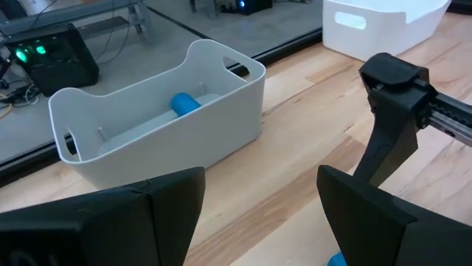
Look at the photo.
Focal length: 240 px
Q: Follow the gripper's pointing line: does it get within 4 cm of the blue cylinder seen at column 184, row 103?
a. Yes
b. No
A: b
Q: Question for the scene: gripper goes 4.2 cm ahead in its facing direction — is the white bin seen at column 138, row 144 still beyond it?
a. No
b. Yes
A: b
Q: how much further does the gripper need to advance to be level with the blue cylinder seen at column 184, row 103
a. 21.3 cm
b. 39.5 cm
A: a
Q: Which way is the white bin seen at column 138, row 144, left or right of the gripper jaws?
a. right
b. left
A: b
